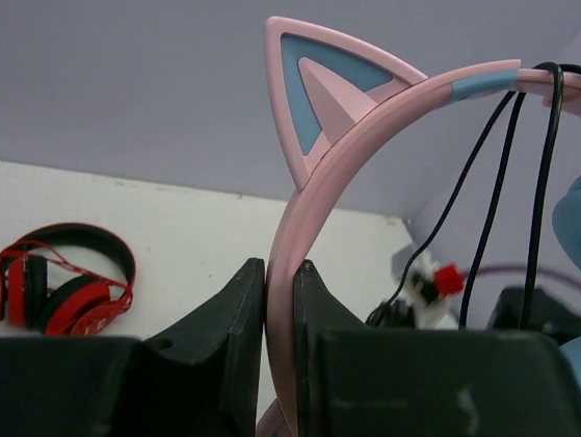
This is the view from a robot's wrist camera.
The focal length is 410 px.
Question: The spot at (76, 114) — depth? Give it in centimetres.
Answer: Approximately 63.3 centimetres.

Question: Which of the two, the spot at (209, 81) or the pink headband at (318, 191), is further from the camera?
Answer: The spot at (209, 81) is more distant.

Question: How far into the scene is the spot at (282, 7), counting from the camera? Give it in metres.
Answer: I'd say 0.594 metres.

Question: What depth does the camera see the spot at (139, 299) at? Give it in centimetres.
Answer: Roughly 59.1 centimetres.

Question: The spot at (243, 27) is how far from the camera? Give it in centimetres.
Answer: Looks like 60.0 centimetres.

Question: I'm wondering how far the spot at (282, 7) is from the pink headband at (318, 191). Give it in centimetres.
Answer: Roughly 55.3 centimetres in a straight line.

